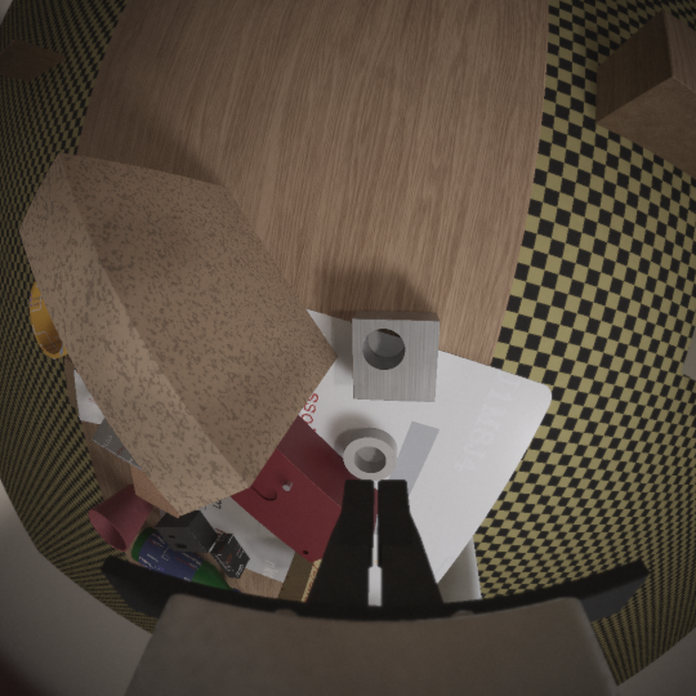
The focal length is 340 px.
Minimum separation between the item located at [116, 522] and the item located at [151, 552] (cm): 1.3
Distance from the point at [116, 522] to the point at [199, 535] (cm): 12.6
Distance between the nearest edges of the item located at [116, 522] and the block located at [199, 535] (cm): 2.8
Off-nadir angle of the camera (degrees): 20
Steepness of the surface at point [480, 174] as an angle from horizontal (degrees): 0
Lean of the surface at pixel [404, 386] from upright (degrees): 90
